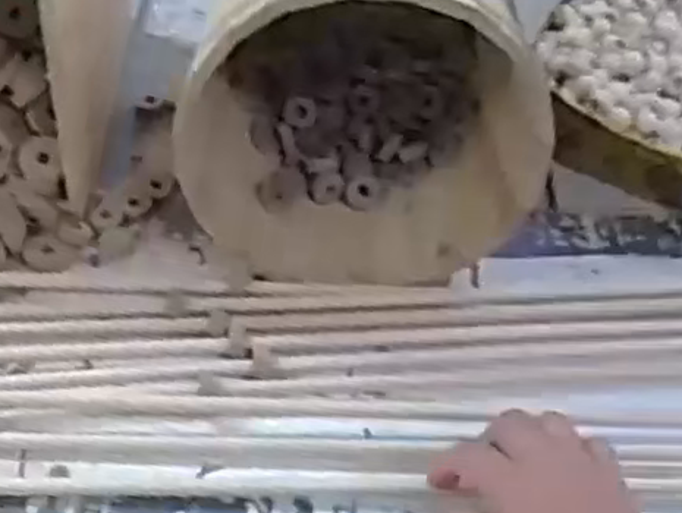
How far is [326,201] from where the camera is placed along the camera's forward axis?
0.719 metres

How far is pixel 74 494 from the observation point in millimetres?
552

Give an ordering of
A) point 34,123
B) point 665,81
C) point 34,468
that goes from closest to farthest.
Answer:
point 34,468 → point 34,123 → point 665,81

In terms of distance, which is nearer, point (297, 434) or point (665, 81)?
point (297, 434)

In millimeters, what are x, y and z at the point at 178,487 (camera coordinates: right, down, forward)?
(-95, 135, 560)

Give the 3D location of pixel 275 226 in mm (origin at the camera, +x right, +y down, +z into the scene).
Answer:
(-48, -21, 699)

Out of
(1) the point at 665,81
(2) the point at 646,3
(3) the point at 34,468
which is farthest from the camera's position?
(2) the point at 646,3

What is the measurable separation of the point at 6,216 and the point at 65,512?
0.771 feet

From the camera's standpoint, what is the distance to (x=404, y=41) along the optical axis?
2.510 ft

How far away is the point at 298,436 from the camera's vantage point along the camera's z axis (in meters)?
0.591

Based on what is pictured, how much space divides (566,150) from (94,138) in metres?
0.355

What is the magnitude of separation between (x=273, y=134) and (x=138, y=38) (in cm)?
23.3

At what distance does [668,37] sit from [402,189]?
258 mm

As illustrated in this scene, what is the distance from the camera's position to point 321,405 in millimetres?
607

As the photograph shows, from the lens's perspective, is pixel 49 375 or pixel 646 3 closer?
pixel 49 375

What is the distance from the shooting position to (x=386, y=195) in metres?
0.728

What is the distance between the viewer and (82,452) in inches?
22.47

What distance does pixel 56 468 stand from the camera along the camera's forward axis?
563mm

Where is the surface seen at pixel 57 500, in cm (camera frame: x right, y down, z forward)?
(-16.3, 14.1, 54.9)

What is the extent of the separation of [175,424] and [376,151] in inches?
10.88

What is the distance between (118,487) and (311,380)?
0.138 meters

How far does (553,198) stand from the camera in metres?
0.750
